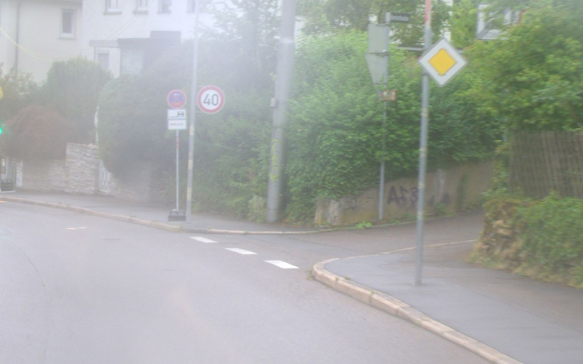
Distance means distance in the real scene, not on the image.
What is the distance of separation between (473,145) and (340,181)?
3111 mm

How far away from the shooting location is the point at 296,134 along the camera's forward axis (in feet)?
103

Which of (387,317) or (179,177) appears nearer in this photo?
(387,317)

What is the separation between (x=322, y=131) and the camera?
29.7 m

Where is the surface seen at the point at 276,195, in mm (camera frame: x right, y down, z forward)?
(-332, 309, 32939)

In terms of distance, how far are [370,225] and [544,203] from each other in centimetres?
984

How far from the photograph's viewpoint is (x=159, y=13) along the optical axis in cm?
5598

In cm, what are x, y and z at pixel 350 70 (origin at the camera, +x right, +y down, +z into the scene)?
(124, -230, 3027)

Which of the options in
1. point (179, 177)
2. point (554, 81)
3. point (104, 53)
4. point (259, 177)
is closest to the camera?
point (554, 81)

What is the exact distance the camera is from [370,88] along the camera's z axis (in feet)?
98.3

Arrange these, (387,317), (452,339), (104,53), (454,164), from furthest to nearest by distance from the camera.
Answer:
(104,53), (454,164), (387,317), (452,339)

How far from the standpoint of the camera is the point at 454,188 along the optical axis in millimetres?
30348

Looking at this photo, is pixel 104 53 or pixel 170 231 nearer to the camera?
pixel 170 231

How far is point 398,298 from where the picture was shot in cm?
1550

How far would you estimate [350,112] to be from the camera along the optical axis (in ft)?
96.5

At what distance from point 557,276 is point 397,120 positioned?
1182 cm

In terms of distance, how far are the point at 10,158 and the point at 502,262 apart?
32367mm

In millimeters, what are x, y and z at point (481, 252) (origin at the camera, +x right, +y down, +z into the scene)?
(2900, 1076, 22263)

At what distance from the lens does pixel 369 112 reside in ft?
96.0

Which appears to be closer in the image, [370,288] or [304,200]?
[370,288]

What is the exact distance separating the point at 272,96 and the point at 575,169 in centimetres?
1874

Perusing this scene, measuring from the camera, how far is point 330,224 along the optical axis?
29352mm

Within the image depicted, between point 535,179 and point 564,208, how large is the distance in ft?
7.67
